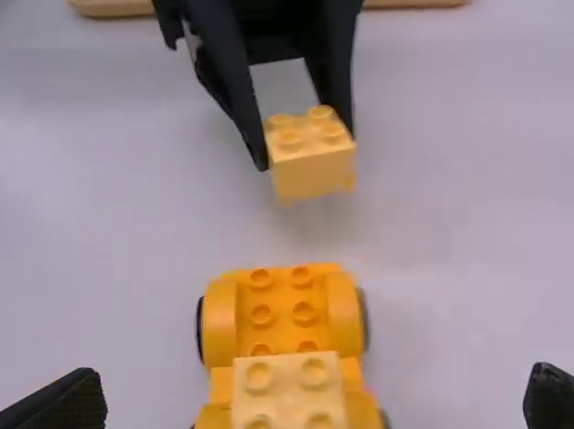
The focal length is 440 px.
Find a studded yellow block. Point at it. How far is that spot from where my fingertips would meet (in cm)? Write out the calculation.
Where the fingertips would meet: at (313, 390), depth ~ 9.5 cm
Studded yellow block: at (310, 145), depth ~ 16.2 cm
Forward = object depth - fingertip depth = 16.2 - 9.5 = 6.7 cm
Right of the fingertips ~ -0.1 cm
Down from the fingertips ~ -6.7 cm
Distance = sqrt(forward**2 + right**2 + down**2) = sqrt(6.7**2 + (-0.1)**2 + (-6.7)**2) = 9.5 cm
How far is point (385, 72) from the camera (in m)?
0.320
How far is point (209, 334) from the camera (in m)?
0.146
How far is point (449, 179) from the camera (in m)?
0.242
